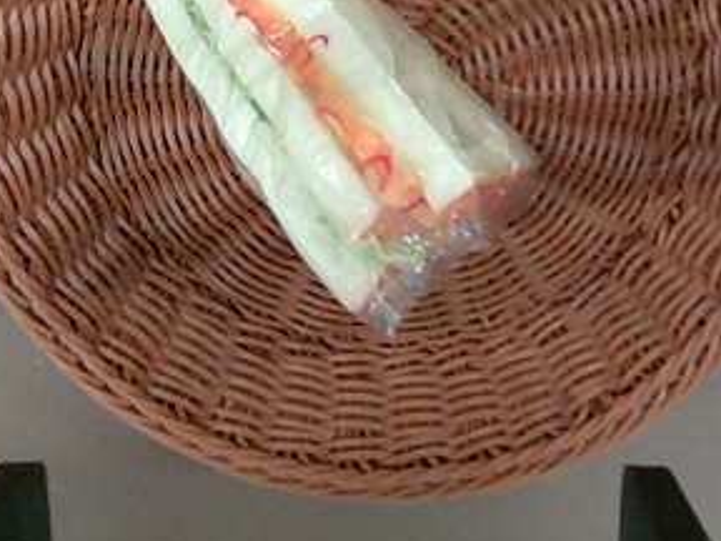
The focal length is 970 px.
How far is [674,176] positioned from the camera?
348mm

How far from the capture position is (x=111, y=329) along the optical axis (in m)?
0.354

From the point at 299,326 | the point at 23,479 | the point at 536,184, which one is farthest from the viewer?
the point at 299,326

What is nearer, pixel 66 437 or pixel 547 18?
pixel 547 18

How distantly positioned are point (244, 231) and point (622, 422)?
153mm

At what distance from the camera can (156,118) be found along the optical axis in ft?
1.146

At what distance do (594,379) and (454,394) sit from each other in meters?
0.054

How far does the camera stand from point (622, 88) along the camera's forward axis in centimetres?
33.6

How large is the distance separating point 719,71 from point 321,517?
0.250m

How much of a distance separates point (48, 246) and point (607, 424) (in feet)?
0.668

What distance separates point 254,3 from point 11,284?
0.444 feet

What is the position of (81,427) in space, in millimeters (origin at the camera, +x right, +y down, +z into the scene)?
(-116, 64, 421)

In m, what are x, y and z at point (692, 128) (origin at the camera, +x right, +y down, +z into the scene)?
(0.120, -0.051, 0.341)

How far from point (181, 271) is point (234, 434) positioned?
0.065m

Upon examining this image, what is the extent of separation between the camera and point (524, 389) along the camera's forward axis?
365mm

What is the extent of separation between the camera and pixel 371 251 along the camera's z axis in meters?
0.242

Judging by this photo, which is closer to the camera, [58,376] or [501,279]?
[501,279]

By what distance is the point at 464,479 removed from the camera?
360 mm

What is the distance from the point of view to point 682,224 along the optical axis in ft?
1.130

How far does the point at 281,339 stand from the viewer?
38.5 centimetres

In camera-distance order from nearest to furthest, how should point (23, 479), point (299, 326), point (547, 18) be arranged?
point (23, 479) < point (547, 18) < point (299, 326)

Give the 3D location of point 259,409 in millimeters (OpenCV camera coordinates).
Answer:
(-37, 50, 368)

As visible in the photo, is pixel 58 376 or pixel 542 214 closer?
pixel 542 214
